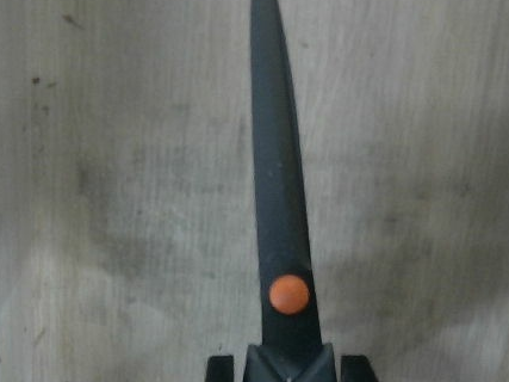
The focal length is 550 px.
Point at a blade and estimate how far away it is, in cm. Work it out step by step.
Pixel: (292, 337)
Opposite edges: (254, 168), (300, 163)
Size in the image = sqrt((300 - 254)**2 + (168 - 163)**2) = 46 px
Real size ~ 1.3 cm
Distance = focal length * real size / size in the image = 550 * 1.3 / 46 = 15.5 cm
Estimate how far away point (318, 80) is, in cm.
15.7
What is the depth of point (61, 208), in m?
0.168
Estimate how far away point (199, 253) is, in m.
0.171
